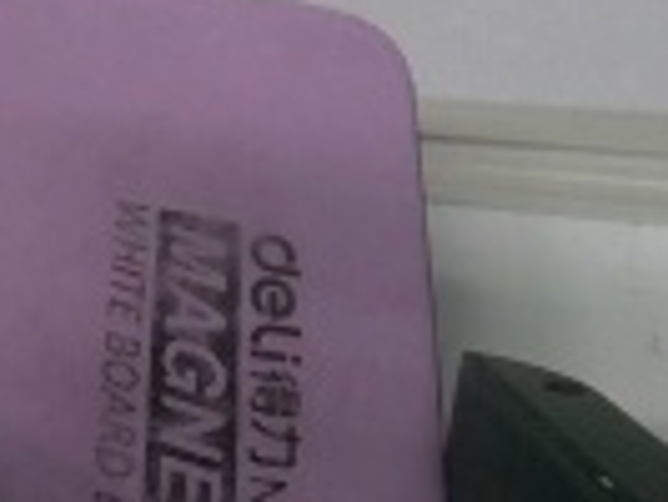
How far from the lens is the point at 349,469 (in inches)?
3.43

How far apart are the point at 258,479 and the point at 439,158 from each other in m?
0.090

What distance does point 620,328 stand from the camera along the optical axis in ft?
0.487

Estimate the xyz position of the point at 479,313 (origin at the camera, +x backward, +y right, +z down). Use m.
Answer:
(-0.152, 0.018, 0.009)

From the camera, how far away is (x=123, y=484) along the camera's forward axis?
0.080m

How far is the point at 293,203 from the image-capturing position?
0.097 meters

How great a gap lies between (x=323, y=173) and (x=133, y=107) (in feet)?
0.058

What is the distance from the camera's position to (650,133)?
164mm

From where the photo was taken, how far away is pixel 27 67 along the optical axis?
3.84 inches

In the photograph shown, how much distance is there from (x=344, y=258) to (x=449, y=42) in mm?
103

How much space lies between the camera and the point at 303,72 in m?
0.105

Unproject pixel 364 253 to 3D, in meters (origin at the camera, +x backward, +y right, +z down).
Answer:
(-0.096, 0.002, 0.000)

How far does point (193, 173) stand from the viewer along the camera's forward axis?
9.6cm

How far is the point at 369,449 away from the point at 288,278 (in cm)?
1.6

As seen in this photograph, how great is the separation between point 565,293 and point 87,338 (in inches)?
3.24

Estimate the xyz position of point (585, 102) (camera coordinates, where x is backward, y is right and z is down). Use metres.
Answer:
(-0.181, 0.036, -0.022)

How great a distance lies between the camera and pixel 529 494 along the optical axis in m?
0.082
